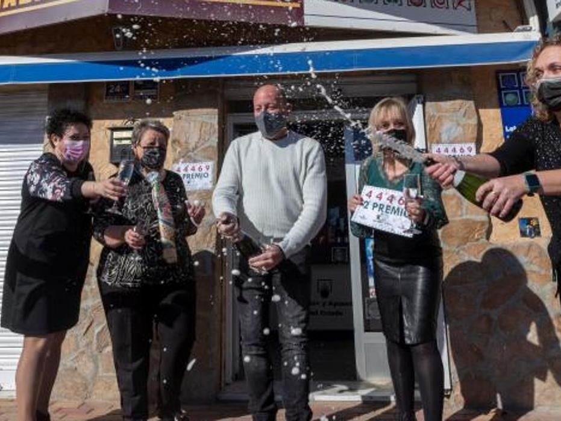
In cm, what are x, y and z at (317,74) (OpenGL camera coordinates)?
(31, 114, -421)

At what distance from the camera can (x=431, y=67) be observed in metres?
3.96

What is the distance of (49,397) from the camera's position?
3066mm

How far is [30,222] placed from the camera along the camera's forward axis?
9.29 ft

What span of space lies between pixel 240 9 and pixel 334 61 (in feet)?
2.94

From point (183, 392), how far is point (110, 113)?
8.13ft

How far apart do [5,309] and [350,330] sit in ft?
14.6

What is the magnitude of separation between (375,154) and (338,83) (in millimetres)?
1478

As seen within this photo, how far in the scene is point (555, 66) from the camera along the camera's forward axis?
1884 millimetres

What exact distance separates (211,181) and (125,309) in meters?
1.53

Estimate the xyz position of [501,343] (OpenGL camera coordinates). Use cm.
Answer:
(166, -100, -378)

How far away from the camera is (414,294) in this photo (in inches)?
108

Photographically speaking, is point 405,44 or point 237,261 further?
point 405,44

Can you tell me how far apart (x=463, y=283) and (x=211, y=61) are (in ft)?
8.70

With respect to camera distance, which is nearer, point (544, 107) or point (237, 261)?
point (544, 107)

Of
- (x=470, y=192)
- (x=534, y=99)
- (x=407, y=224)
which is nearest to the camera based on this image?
(x=470, y=192)

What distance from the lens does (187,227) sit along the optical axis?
315 cm

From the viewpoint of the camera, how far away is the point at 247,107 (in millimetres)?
4566

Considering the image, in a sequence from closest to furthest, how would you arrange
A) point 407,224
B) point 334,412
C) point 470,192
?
point 470,192 < point 407,224 < point 334,412

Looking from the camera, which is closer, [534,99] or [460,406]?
[534,99]

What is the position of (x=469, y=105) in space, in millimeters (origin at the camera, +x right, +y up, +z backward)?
(1551, 862, -4124)

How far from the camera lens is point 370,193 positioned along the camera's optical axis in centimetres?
289

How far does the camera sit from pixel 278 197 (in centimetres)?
289
